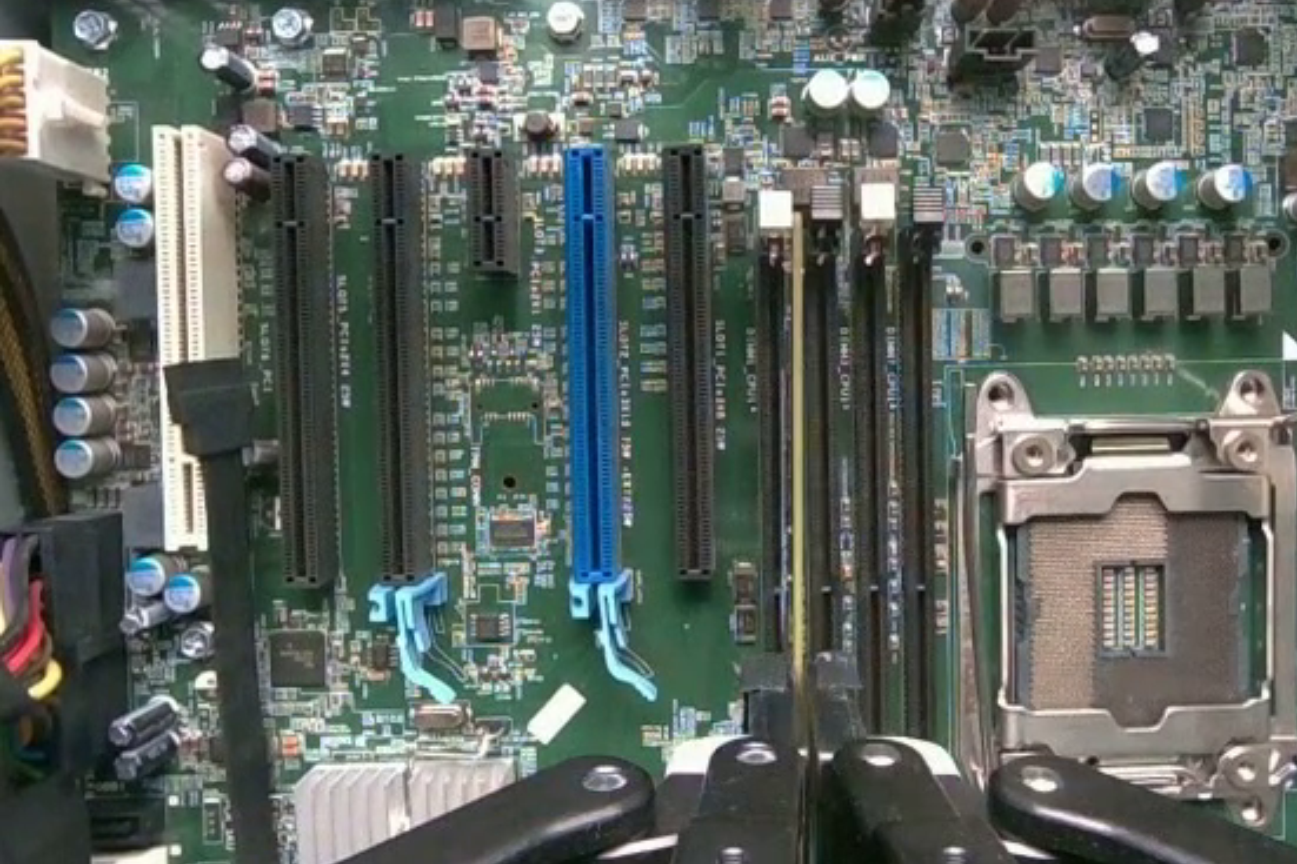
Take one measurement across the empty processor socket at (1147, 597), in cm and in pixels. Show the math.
Real size: about 6.7 cm
Edges: (999, 605), (1296, 590)
Apparent size = sqrt((1296 - 999)^2 + (605 - 590)^2) = 297 px
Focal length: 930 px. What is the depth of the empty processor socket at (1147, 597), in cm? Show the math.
Distance from the camera = focal length * real size / apparent size = 930 * 6.7 / 297 = 21.0 cm
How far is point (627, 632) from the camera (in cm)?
20.2
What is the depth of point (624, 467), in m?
0.202
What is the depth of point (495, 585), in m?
0.202
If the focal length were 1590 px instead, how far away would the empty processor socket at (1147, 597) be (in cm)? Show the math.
Distance from the camera = focal length * real size / apparent size = 1590 * 6.7 / 297 = 35.9 cm
